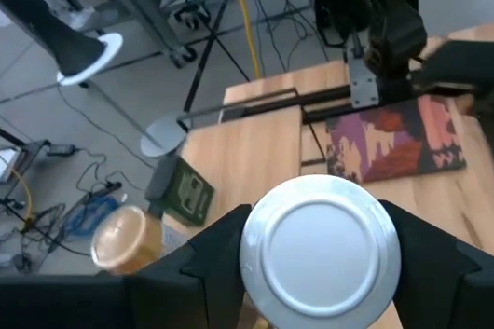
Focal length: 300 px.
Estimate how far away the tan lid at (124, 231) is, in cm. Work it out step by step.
Real span ≈ 5.7 cm
Edges: (94, 262), (142, 214)
Span in the image = √((142 - 94)² + (262 - 214)²) = 68 px
Depth = focal length · real span / span in the image = 300 · 5.7 / 68 = 25.1 cm
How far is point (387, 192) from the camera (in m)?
0.484
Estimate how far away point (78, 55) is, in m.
1.473
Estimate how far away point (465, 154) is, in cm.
47.6
